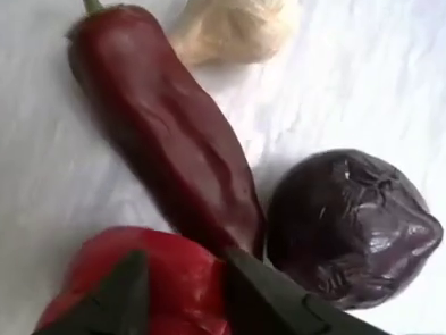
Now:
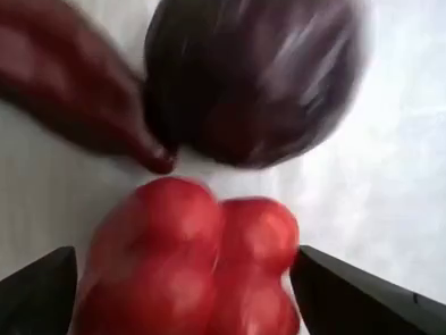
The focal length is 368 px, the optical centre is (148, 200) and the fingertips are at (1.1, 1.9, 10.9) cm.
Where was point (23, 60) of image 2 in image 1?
[195, 170]
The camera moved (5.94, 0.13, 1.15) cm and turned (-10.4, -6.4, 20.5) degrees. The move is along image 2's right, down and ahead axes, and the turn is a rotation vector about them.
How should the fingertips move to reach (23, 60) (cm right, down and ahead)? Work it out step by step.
Match in image 1: (195, 170)
Lens distortion: small
With the camera's turn undone = (195, 170) rotated by (10.4, 6.4, -20.5) degrees = (213, 78)
Disparity in x = 213 - 23 = 190 px
Pixels from centre = 213 - 148 = 65 px
Depth = (focal length * move right - pixels from centre * move ahead) / disparity = (368 * 5.94 - 65 * 1.15) / 190 = (2185.92 - 74.75) / 190 = 2111.17 / 190 = 11.1 cm
Right of the camera = (x - centre x) * depth / focal length = (23 - 148) * 11.1 / 368 = -3.8 cm
Down from the camera = (y - centre y) * depth / focal length = (60 - 200) * 11.1 / 368 = -4.2 cm
Offset = (right, down, depth) - fingertips = (-3.8, -4.2, 11.1) - (1.1, 1.9, 10.9) = (-4.9, -6.1, 0.2) cm
Would the fingertips close on that exact spot? no
